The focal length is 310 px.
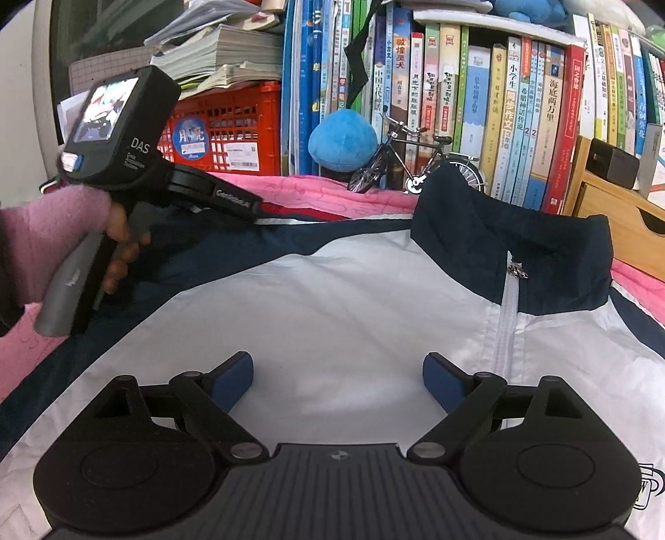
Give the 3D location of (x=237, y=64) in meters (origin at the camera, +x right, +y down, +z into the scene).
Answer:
(-0.125, -0.279, 0.303)

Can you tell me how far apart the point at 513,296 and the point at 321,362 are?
0.459 feet

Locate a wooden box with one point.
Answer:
[615,216]

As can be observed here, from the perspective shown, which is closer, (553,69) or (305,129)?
(553,69)

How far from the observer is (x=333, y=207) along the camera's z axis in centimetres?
32.4

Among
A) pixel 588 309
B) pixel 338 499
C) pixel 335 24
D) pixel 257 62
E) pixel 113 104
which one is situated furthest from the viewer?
pixel 257 62

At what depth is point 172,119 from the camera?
423 mm

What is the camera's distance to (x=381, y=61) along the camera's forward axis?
0.973 feet

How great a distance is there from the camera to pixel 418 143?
1.105ft

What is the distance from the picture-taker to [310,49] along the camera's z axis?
30.0 centimetres

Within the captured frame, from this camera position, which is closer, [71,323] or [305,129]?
[71,323]

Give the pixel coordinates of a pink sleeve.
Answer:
(53,241)

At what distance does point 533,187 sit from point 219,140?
0.436 meters

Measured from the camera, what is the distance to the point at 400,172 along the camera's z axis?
355 millimetres

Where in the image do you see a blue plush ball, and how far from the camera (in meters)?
(343,141), 0.314 meters

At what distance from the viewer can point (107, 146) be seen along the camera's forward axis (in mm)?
124

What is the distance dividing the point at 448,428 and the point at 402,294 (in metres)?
0.129

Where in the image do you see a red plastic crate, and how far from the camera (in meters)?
[232, 125], 0.383 meters

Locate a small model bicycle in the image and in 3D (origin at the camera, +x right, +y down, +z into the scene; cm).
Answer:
[407, 162], at (8.4, -15.1, 35.0)

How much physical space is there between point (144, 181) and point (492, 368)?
22.5 centimetres

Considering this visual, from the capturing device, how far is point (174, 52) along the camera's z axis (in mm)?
313

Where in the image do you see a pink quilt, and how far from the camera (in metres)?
(315, 187), 0.362 metres

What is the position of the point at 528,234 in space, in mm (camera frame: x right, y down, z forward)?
(162, -45, 229)
